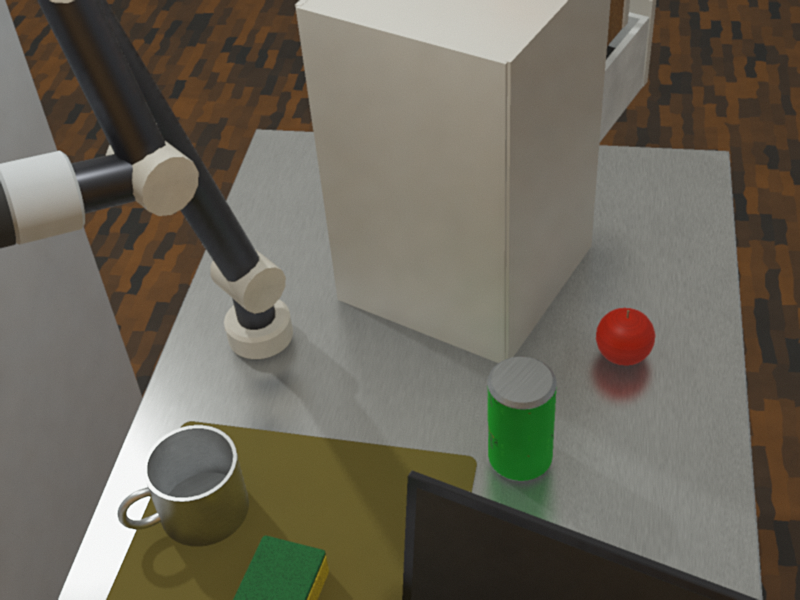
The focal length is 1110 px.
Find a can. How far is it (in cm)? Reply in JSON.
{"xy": [521, 418], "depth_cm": 105.3}
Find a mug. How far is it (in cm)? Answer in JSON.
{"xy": [187, 476], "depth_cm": 114.9}
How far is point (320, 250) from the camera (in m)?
1.397
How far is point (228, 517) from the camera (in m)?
1.084
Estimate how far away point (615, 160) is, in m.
1.489
